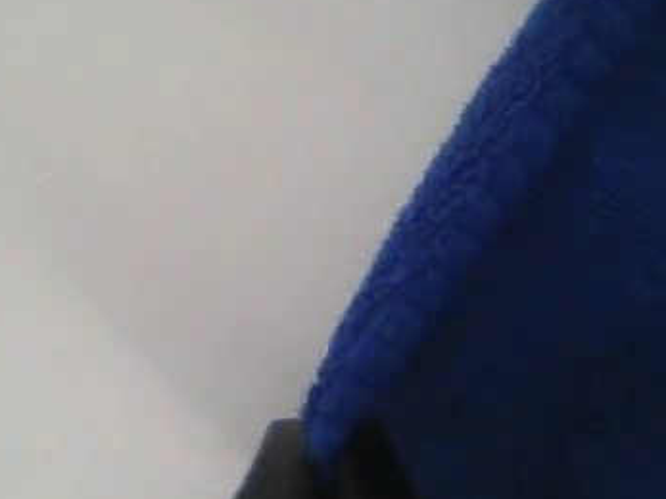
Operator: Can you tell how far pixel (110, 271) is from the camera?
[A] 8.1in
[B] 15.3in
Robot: A
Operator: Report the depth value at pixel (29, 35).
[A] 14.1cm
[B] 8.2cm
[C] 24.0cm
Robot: C
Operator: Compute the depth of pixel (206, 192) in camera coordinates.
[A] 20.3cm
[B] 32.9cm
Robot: A
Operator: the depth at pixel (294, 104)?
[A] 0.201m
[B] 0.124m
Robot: A
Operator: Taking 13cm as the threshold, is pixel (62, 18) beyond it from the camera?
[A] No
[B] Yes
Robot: B
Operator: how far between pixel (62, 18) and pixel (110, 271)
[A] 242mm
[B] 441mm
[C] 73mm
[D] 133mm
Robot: C
